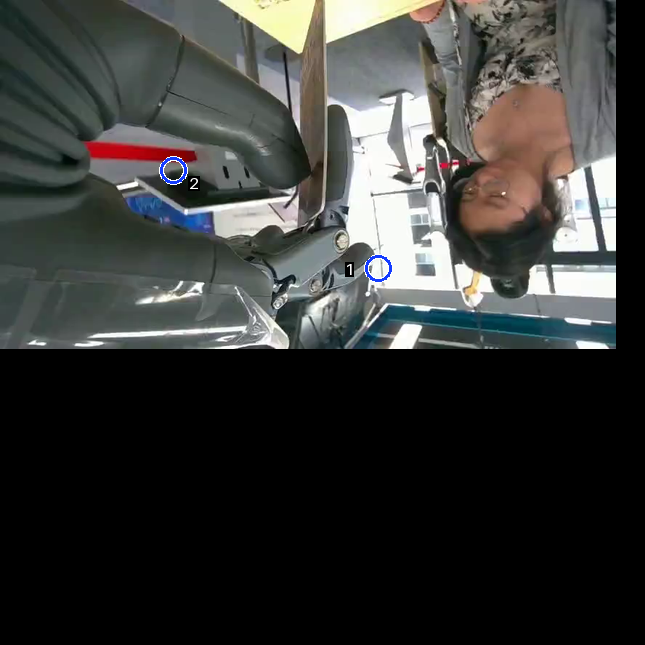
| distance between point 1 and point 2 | 5.5 m. |
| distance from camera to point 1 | 6.1 m. |
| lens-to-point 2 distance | 1.2 m. |
